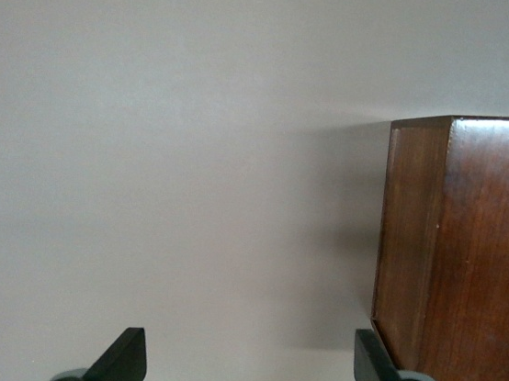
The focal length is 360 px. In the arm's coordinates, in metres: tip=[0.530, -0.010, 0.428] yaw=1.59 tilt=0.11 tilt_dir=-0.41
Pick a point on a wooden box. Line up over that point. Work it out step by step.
Wooden box: pixel (468, 296)
Spot straight below the gripper: (277, 202)
Error right in the picture: about 0.215 m
Error up in the picture: about -0.075 m
Picture right, in the arm's axes = (cos(yaw), sin(yaw)) = (cos(1.59), sin(1.59)) = (-0.019, 1.000)
Picture up, in the arm's axes = (-sin(yaw), cos(yaw)) = (-1.000, -0.019)
Move = error right * picture right + error up * picture up = 0.215 * (-0.019, 1.000) + (-0.075) * (-1.000, -0.019) = (0.071, 0.216) m
Target = tip + move = (0.530, -0.010) + (0.071, 0.216) = (0.601, 0.206) m
Length of the move = sqrt(0.071^2 + 0.216^2) = 0.227 m
Lined up before moving (within 0.02 m)? 0.227 >= 0.02, so no
